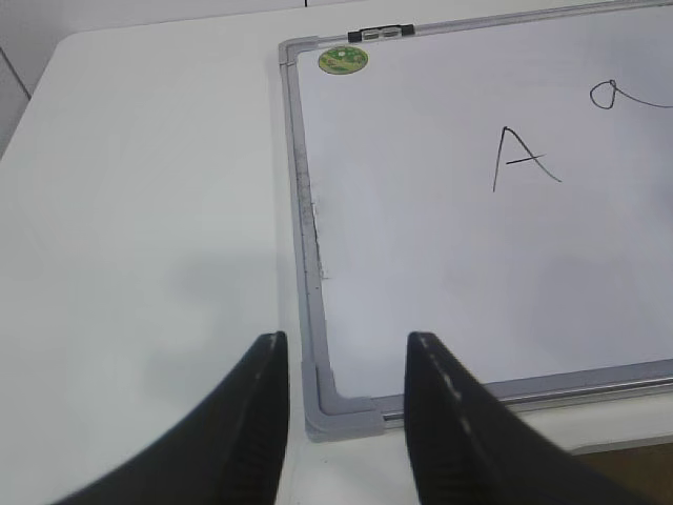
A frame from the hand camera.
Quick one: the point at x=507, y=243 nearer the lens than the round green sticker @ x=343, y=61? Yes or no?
Yes.
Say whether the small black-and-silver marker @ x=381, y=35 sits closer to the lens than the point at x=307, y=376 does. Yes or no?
No.
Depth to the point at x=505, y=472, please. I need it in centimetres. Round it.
7
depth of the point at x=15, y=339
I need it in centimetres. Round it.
37
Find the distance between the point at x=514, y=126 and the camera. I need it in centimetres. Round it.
47
